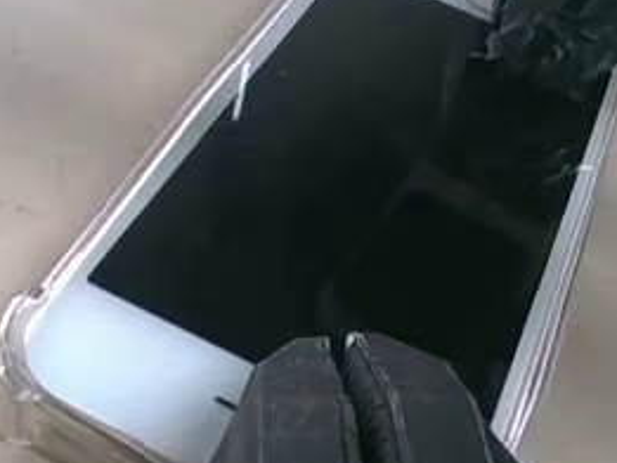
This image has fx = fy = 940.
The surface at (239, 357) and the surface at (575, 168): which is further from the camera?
The surface at (575, 168).
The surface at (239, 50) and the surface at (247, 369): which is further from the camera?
The surface at (239, 50).
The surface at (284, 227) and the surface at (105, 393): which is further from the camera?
The surface at (284, 227).
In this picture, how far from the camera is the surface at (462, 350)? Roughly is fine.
0.12 metres.
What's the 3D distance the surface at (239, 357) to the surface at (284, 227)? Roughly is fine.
0.02 metres.
